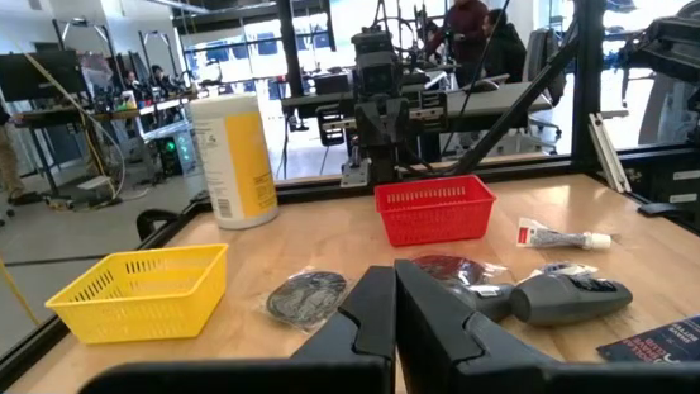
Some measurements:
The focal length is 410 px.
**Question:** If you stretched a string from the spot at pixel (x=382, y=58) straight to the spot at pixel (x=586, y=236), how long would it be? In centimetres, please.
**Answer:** ~35.0 cm

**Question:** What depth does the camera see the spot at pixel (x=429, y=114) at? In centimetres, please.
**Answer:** ~59.6 cm

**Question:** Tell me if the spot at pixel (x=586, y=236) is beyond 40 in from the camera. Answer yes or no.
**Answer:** no

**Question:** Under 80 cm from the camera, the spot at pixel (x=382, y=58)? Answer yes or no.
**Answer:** yes

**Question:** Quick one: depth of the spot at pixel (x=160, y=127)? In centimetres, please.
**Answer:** ~494.5 cm

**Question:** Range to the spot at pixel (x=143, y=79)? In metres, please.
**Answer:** ~4.700 m

